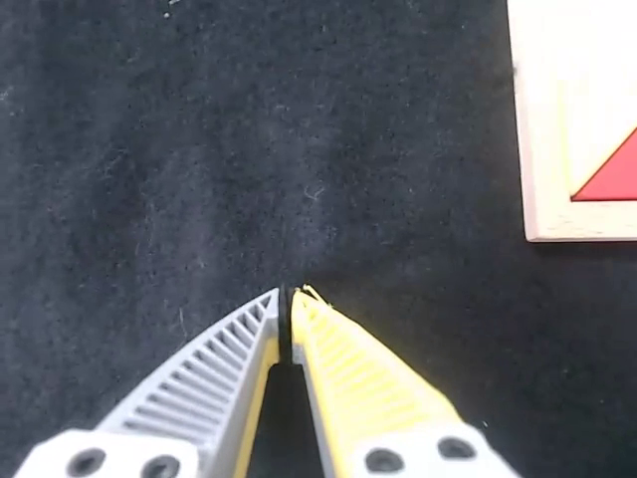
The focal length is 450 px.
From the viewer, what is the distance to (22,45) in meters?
0.143

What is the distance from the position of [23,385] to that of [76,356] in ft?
0.058

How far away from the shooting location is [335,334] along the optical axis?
104mm

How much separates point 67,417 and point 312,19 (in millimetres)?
138

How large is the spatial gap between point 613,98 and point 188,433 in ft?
0.476

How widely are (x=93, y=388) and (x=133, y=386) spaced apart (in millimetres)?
12

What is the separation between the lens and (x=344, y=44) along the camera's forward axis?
140 mm

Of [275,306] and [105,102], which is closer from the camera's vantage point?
[275,306]

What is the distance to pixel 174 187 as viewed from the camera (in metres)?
0.136

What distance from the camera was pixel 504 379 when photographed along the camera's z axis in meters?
0.128

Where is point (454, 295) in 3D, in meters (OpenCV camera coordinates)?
(0.042, 0.018, 0.131)

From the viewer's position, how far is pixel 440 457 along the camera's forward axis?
0.071 meters

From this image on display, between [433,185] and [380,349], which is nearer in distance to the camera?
[380,349]

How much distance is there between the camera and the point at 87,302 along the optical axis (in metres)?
0.133

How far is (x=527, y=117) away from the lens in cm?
13.4

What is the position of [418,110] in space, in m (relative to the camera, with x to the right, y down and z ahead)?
(0.034, -0.037, 0.137)

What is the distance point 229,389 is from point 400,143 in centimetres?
8.6

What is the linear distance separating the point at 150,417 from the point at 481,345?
0.091 metres

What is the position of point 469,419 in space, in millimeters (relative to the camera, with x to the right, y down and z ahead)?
(45, 52, 127)

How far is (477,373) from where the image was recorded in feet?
0.422

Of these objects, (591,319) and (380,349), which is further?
(591,319)
